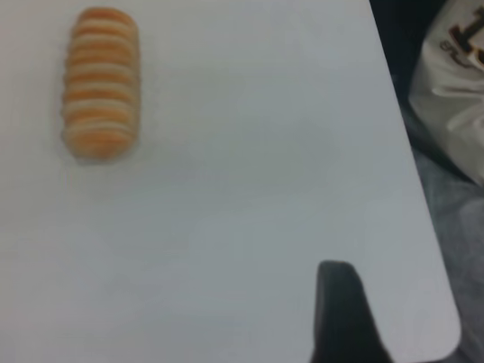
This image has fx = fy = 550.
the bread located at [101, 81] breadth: 6 centimetres.
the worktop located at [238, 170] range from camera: 49 centimetres.
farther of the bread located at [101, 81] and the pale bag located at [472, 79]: The pale bag.
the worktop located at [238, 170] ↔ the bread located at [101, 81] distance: 14 centimetres.
